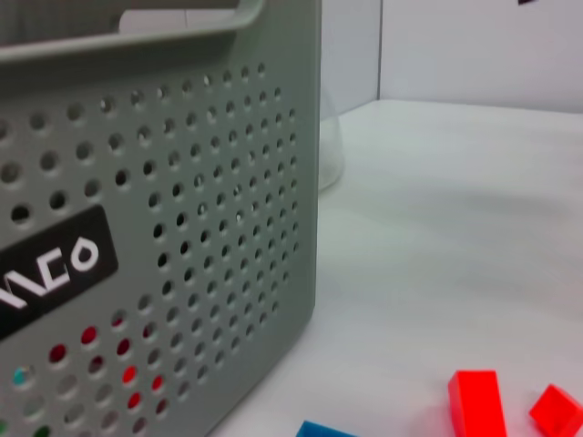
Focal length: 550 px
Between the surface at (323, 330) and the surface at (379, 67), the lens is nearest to the surface at (323, 330).
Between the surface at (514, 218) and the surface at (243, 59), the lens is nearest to the surface at (243, 59).
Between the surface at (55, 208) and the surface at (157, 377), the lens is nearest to the surface at (55, 208).
